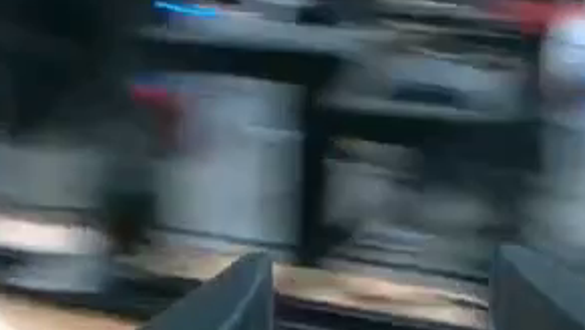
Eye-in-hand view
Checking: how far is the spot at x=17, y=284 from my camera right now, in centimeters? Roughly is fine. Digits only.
66

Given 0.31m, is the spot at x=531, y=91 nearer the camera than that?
No

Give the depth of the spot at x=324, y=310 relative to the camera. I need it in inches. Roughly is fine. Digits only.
25

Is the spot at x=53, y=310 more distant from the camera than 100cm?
No

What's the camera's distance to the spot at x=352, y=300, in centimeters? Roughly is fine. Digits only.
66

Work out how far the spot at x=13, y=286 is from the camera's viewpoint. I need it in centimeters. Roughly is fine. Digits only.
66

